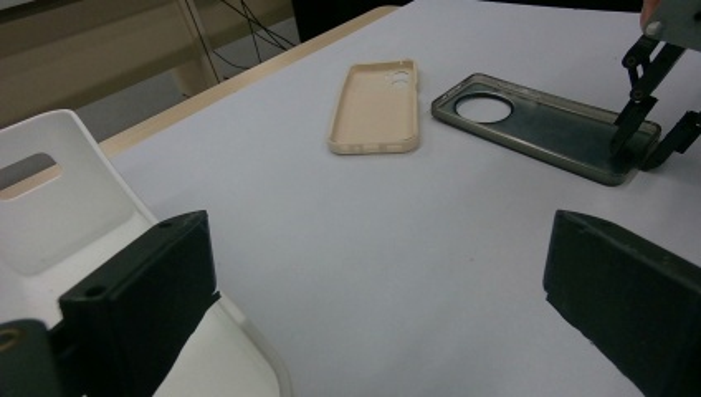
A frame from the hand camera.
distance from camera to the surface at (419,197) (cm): 27.4
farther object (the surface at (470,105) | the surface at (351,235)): surface at (470,105)
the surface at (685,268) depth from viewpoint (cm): 6.3
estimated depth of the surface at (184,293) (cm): 7.8
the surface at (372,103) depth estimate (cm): 38.5
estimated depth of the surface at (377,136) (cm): 33.9
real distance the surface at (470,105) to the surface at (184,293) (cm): 34.1
